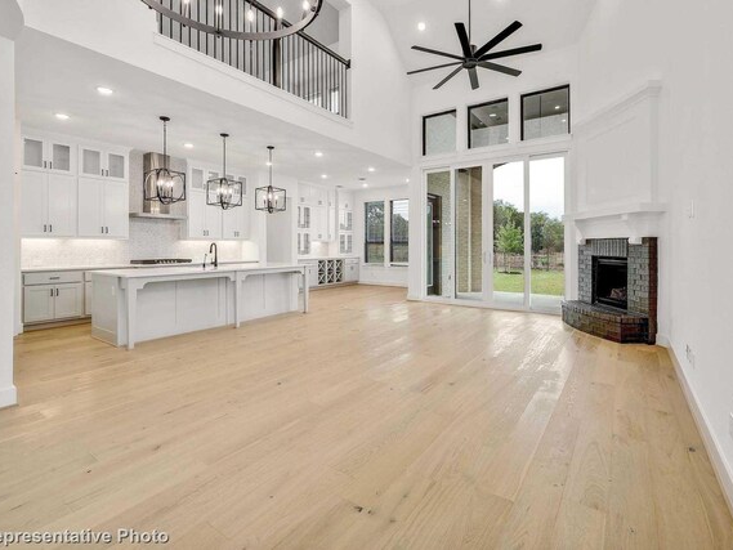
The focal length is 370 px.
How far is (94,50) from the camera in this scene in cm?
338

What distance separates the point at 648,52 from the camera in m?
4.09

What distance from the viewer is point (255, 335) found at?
194 inches

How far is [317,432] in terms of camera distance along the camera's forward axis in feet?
7.53

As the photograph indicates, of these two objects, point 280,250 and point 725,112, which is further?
point 280,250

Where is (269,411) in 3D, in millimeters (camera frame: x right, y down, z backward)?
(-661, 939, -2603)

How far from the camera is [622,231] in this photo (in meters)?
4.49

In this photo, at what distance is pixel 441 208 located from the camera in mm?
7662

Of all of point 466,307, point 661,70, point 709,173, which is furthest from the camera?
point 466,307

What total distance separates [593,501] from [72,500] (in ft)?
7.52

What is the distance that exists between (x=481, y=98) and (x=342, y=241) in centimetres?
596

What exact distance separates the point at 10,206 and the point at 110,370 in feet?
5.15

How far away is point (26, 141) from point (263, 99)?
3.73 m

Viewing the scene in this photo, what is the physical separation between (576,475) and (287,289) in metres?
5.41

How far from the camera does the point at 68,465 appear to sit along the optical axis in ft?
6.51

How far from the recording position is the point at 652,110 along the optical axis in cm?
402

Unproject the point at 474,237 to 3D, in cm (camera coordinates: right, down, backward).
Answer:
(208, -72, -710)

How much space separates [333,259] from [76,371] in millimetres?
7671

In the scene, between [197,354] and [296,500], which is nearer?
[296,500]

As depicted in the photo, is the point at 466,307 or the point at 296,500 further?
the point at 466,307

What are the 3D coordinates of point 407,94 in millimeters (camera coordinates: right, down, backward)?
(861, -3725, -7703)

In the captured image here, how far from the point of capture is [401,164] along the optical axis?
25.3 ft

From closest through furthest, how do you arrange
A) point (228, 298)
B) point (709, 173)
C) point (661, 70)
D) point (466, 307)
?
point (709, 173) → point (661, 70) → point (228, 298) → point (466, 307)
